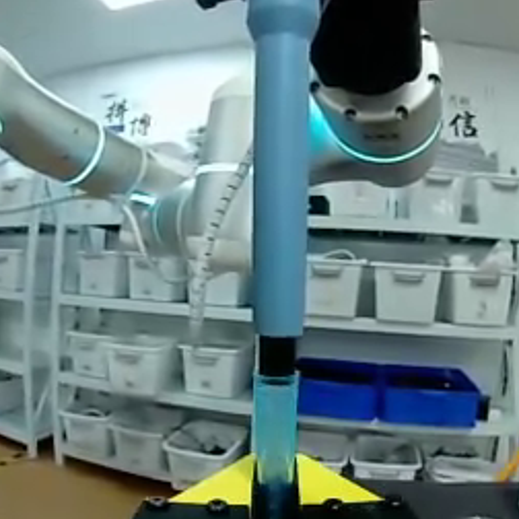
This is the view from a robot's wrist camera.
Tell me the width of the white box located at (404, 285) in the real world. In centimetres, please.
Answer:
about 25.0 cm
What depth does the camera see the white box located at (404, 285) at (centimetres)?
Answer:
about 165.6 cm
